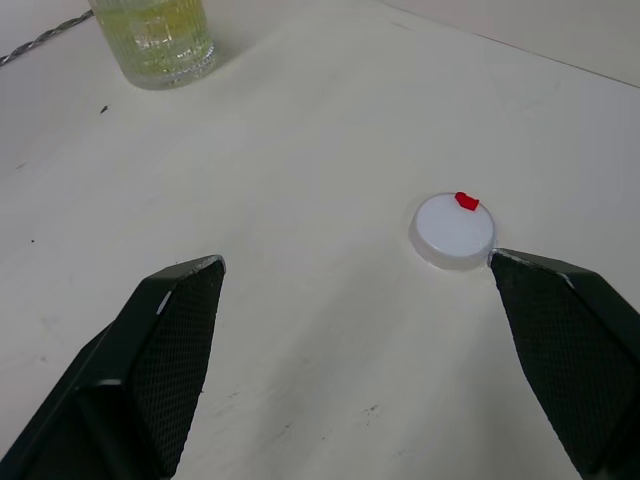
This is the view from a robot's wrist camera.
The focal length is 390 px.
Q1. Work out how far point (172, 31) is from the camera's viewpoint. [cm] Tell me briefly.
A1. From the lens, point (172, 31) is about 24.5 centimeters away.

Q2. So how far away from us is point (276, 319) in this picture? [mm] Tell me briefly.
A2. Relative to the camera, point (276, 319) sits at a depth of 169 millimeters.

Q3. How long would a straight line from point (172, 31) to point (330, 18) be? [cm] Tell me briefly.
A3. Going straight from point (172, 31) to point (330, 18) covers 13.1 centimeters.

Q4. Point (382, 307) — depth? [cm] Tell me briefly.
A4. The distance from the camera to point (382, 307) is 17.1 centimeters.

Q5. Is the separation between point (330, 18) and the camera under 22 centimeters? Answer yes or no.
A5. no

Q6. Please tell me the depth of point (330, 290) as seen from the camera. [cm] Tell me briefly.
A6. Point (330, 290) sits 17.6 centimeters from the camera.

